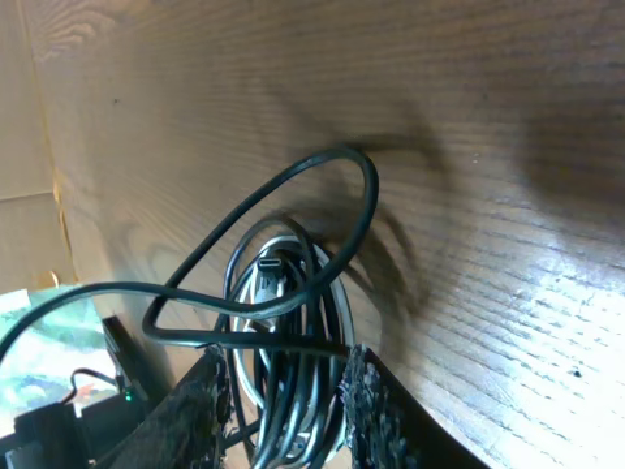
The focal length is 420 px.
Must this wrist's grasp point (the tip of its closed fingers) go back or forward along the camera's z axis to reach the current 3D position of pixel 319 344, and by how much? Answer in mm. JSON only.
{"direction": "forward", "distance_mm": 56}

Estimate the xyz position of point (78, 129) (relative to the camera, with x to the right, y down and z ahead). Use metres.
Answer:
(-0.318, -0.143, 0.548)

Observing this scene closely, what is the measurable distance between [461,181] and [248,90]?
4.75 inches

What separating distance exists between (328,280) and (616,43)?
0.314 feet

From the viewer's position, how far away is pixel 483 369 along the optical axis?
0.136 meters

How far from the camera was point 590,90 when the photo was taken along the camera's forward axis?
0.098 m

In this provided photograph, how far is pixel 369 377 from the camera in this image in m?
0.082

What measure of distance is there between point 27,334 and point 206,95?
2.985 feet

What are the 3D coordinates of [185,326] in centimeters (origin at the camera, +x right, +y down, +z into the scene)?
(-11.1, 8.0, 36.2)

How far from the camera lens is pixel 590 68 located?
0.319 feet

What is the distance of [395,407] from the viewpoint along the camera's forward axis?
2.74 inches

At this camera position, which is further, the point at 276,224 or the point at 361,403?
the point at 276,224

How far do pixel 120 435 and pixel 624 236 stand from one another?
496 mm

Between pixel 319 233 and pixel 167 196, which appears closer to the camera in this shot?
pixel 319 233

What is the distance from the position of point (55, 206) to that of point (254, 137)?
31.94 inches

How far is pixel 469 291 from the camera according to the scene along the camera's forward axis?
13.4cm

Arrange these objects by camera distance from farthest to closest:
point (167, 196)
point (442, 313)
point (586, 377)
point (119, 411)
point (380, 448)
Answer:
point (119, 411), point (167, 196), point (442, 313), point (586, 377), point (380, 448)

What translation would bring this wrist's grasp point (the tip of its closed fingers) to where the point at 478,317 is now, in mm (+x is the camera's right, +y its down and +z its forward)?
(59, -9, 39)

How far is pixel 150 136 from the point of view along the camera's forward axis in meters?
0.330

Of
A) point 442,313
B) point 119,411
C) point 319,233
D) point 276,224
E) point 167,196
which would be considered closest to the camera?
point 442,313

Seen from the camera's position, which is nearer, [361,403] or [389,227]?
[361,403]

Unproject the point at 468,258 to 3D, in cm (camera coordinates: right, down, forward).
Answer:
(4.7, 0.7, 13.2)

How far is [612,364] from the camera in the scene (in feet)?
0.353

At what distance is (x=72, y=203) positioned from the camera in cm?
73.2

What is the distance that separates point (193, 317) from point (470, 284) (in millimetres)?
260

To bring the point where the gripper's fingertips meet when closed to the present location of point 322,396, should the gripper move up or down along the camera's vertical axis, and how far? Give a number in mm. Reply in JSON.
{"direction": "down", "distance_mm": 24}

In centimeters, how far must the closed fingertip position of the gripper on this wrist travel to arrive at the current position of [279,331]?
6.1
